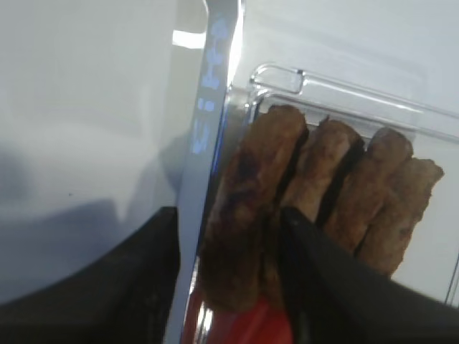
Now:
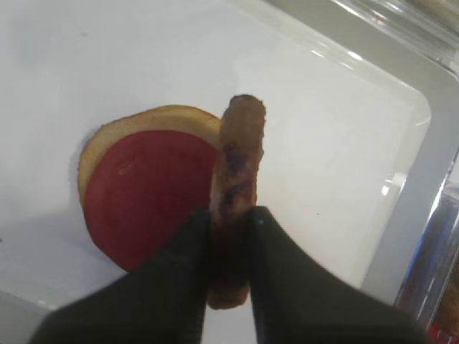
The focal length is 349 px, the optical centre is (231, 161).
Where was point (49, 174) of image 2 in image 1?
out of view
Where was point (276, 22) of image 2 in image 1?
out of view
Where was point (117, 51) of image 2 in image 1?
out of view
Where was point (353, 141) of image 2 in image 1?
[88, 76]
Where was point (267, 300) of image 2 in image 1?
on the gripper
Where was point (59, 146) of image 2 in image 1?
out of view
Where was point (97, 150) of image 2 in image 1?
out of view
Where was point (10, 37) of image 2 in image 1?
out of view
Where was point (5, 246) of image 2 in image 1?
out of view
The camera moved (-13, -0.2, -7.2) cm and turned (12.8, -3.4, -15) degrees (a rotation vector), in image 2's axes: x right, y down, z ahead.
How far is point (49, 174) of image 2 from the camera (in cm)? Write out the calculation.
Same point in image 1: out of view, so can't triangulate
Depth by eye ≈ 19.9 cm
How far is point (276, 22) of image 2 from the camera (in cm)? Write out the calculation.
Same point in image 1: out of view, so can't triangulate
Depth by eye ≈ 22.7 cm
